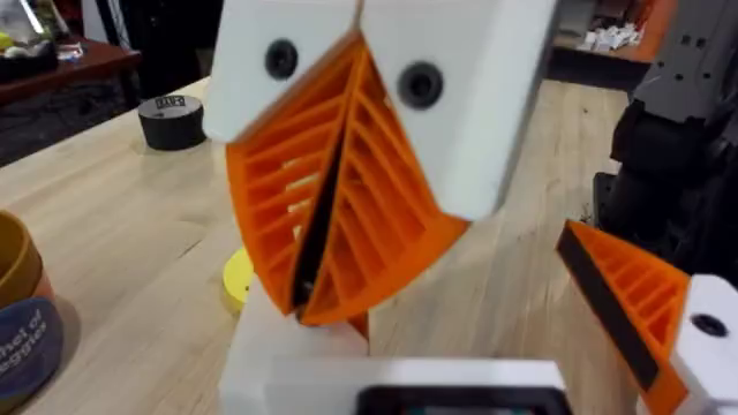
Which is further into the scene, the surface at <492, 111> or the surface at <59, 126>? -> surface at <59, 126>
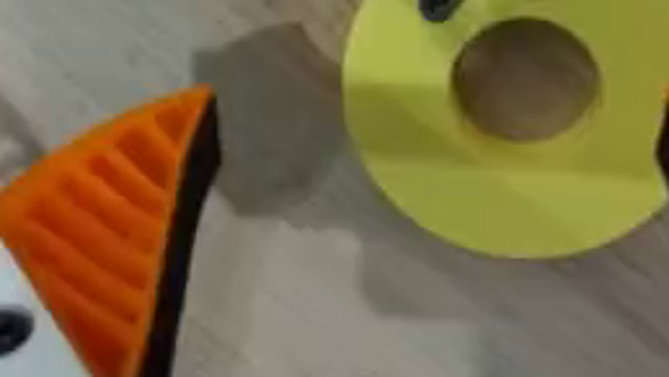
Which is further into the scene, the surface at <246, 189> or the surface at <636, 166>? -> surface at <246, 189>
